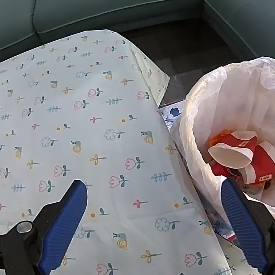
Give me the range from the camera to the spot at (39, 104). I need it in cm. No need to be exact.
35 cm

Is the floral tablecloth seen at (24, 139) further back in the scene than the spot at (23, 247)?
yes

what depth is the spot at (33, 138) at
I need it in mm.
313 mm

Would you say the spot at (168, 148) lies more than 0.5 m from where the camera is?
no

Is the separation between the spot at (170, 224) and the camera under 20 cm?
no

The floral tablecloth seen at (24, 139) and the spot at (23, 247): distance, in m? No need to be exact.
0.28 m

